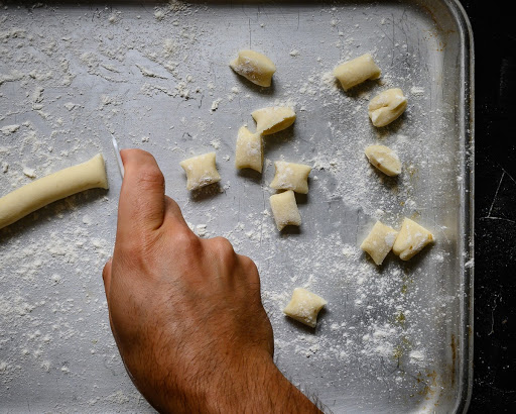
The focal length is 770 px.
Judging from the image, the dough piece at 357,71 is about 1 inch long.
